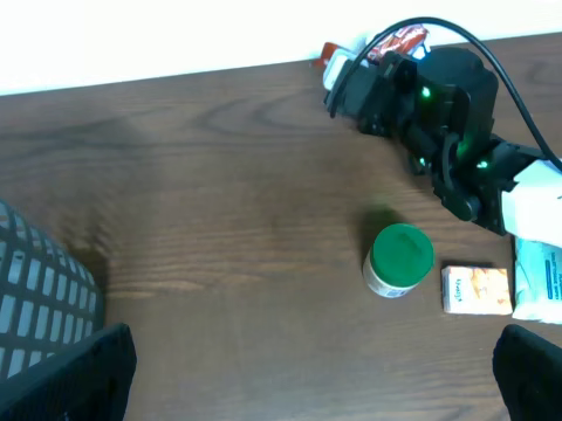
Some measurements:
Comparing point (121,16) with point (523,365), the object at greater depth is point (121,16).
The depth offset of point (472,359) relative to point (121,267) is -8 cm.
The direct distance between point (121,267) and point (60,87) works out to 34 cm.
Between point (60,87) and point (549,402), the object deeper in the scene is point (60,87).
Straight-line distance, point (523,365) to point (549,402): 1 cm.
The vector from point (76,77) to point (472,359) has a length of 69 cm.
